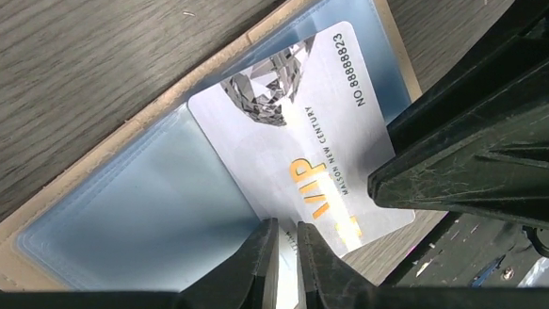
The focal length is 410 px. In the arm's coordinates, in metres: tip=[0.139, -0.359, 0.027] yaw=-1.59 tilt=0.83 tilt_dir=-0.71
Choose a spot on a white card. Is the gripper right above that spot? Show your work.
White card: pixel (288, 117)
Spot straight below the gripper: (284, 229)
Offset right in the image ≈ -0.005 m
Offset up in the image ≈ 0.042 m
Image right, in the arm's axes = (cos(yaw), sin(yaw)) = (cos(-1.59), sin(-1.59)) = (-0.019, -1.000)
Image up, in the arm's axes = (-sin(yaw), cos(yaw)) = (1.000, -0.019)
Move = offset right * image right + offset up * image up = -0.005 * (-0.019, -1.000) + 0.042 * (1.000, -0.019) = (0.042, 0.004) m
New position = tip + move = (0.139, -0.359) + (0.042, 0.004) = (0.181, -0.355) m
Length of the move = sqrt(0.042^2 + 0.004^2) = 0.042 m
Lined up (within 0.02 m)? 0.042 >= 0.02, so no
